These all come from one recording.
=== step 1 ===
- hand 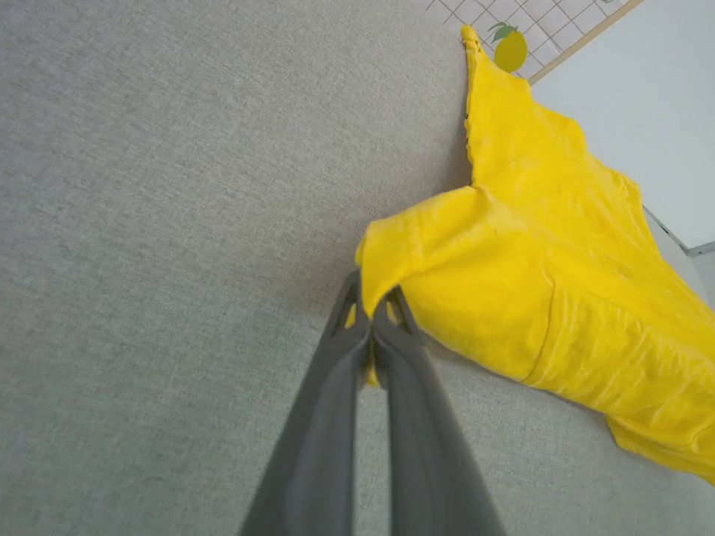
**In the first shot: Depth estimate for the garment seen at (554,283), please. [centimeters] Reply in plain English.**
About 21.9 cm from the camera.

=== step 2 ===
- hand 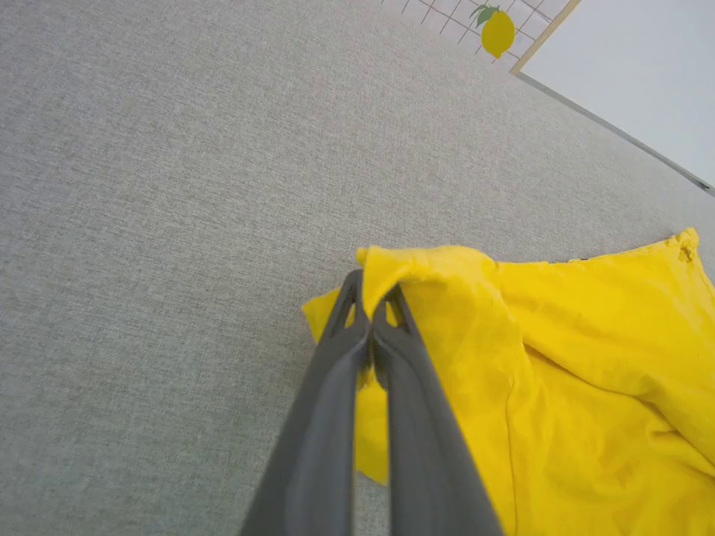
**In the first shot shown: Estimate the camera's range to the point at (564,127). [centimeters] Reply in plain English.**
It's about 37.4 cm away.

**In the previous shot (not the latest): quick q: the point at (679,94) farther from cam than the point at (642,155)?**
nope

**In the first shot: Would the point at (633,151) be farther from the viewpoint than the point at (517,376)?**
yep

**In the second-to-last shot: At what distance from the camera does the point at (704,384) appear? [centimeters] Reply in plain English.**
Close to 25.6 cm.

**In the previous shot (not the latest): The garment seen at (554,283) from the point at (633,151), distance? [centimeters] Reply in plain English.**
Around 126.4 cm.

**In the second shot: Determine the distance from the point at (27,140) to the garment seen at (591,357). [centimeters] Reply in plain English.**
About 33.9 cm apart.

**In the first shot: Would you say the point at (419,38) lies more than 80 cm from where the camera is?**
nope

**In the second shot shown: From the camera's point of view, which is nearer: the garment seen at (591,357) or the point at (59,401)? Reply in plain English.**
That's the point at (59,401).

